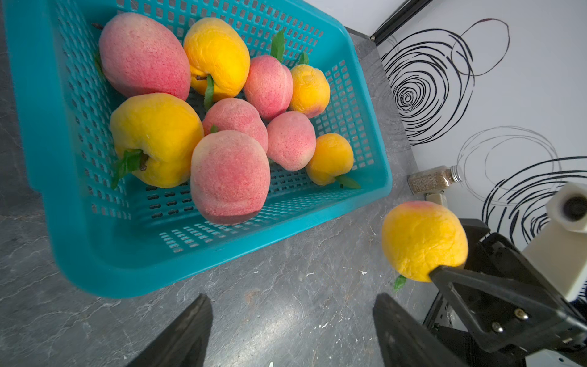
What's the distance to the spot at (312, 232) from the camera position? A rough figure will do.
The distance between the lens and the spot at (312, 232) is 34cm.
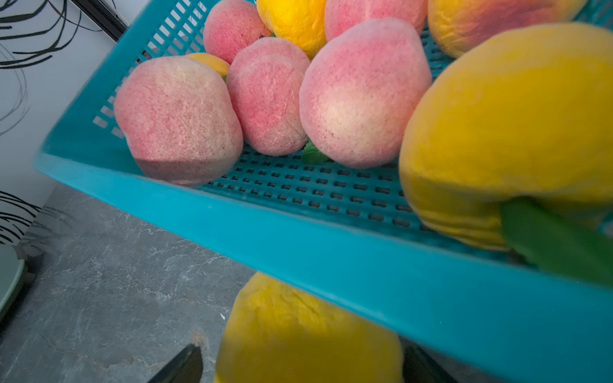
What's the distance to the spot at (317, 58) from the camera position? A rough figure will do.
The distance between the lens and the spot at (317, 58) is 13cm.
